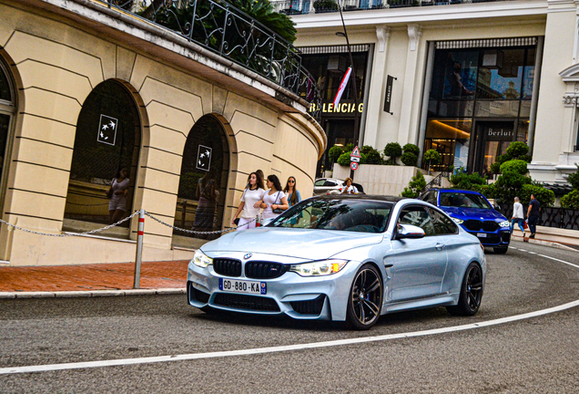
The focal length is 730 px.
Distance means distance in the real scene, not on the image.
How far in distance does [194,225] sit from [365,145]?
1253 inches

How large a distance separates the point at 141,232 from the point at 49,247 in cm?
266

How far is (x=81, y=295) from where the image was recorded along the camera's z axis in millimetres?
8539

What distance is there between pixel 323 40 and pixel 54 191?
132ft

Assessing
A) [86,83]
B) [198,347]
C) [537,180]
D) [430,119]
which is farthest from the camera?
[430,119]

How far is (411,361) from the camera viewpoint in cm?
575

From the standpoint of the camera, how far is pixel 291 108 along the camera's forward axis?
671 inches

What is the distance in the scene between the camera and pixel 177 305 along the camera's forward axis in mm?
8391

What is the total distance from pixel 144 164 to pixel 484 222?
960cm

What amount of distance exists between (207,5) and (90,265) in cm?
581

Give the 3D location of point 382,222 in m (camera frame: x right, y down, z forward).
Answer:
(1.02, 0.28, 7.95)

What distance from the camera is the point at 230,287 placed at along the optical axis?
22.8 feet

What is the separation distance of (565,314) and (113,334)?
20.0ft

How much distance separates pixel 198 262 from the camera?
24.0 ft

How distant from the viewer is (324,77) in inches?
2058

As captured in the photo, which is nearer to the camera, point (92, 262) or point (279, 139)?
point (92, 262)

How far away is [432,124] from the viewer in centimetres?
4744

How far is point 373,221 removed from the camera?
8.01m

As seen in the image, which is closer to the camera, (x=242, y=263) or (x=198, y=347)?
(x=198, y=347)

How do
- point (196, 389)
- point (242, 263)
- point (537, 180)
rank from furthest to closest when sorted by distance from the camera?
point (537, 180) > point (242, 263) > point (196, 389)

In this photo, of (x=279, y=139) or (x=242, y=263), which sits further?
(x=279, y=139)

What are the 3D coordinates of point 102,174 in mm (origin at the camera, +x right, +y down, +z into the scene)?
(-3337, -398, 12938)

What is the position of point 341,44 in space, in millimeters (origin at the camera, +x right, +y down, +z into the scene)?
(3566, -10387, 49406)
